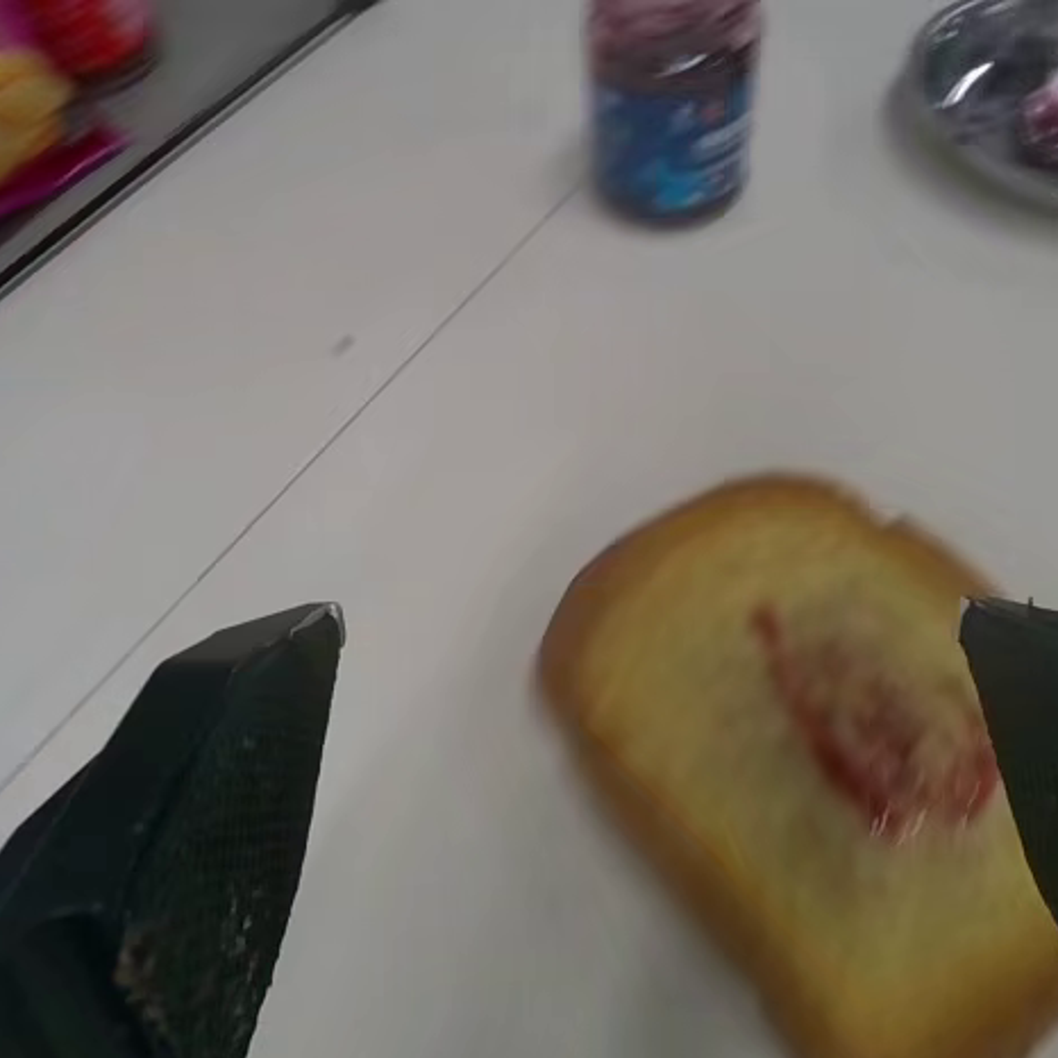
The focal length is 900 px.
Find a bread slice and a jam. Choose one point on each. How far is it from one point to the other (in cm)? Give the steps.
Bread slice: at (752, 668), depth ≈ 20.7 cm
Jam: at (673, 62), depth ≈ 27.4 cm
Gap across the image ≈ 17.9 cm
Depth gap = 27.4 - 20.7 = 6.7 cm
Straight-line distance = √(gap across the image² + depth gap²) = √(17.9² + 6.7²) = 19.1 cm
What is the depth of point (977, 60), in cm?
34.5
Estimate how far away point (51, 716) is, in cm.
23.7
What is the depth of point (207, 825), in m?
0.067
